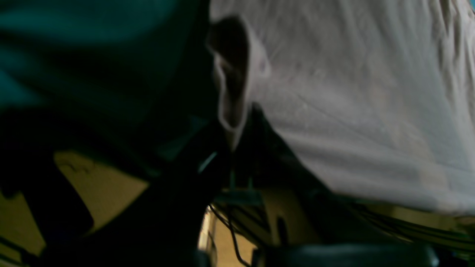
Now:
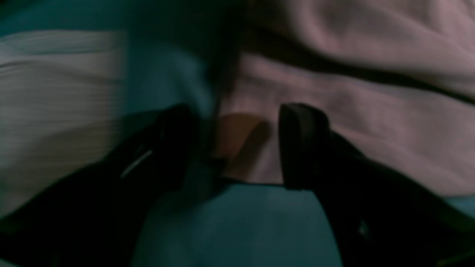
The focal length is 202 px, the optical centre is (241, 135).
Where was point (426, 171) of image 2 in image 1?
[368, 26]
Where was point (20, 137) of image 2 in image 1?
out of view
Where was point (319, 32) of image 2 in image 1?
out of view
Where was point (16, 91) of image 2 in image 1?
out of view
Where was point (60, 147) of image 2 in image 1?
out of view
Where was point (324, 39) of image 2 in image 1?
out of view
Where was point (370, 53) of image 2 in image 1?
out of view
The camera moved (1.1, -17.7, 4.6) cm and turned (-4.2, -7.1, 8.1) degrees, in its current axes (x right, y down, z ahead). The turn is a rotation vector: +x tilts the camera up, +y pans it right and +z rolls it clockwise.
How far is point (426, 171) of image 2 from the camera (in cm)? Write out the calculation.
Same point in image 1: (368, 26)
Lens distortion: small
With the camera's turn undone = (368, 26) rotated by (4.2, 7.1, -8.1) degrees = (393, -27)
Parallax in y = -27 - 171 = -198 px
Pixels from centre = -27 - 135 = -162 px
Depth = (focal length * move down - pixels from centre * move ahead) / parallax = (202 * (-17.7) - (-162) * 4.6) / (-198) = (-3575.4 - (-745.2)) / (-198) = -2830.2 / (-198) = 14.3 cm
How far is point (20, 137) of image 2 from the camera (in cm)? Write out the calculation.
Same point in image 1: out of view, so can't triangulate
Depth by eye ~ 9.1 cm
